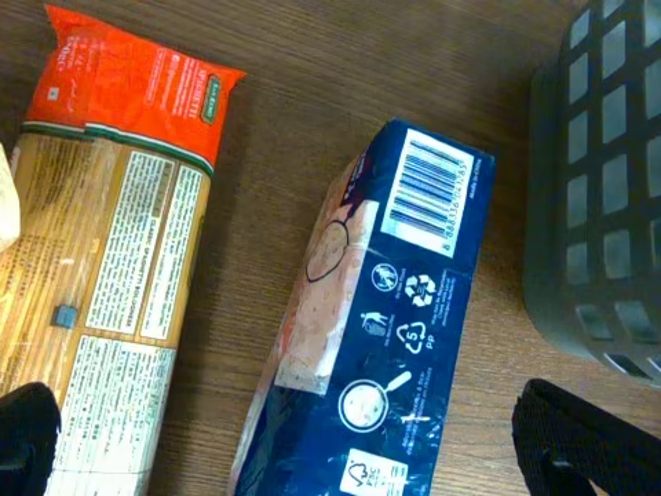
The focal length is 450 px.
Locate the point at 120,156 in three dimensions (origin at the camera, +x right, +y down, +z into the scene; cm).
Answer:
(-8.8, -3.8, 18.1)

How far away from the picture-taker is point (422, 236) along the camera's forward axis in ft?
0.560

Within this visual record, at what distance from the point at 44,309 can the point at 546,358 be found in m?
0.259

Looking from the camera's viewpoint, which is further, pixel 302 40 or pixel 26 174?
pixel 302 40

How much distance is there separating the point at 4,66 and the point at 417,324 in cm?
23.0

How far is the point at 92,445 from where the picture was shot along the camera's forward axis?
0.158 m

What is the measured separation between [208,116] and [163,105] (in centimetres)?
2.1

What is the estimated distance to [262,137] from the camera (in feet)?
0.798

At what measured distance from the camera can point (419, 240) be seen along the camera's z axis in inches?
6.70

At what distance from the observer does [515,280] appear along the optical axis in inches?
10.73

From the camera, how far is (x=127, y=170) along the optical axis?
18.1 centimetres

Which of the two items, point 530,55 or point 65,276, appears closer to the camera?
point 65,276

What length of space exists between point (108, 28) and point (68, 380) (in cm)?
15.1

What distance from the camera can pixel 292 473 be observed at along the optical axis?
0.471 ft

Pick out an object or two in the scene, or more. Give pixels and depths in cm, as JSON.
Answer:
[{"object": "box", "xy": [394, 317], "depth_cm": 16.1}]

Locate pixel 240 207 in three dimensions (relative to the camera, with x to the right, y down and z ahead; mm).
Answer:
(-47, -21, 231)

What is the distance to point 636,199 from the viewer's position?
197 mm

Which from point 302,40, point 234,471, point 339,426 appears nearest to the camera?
point 339,426
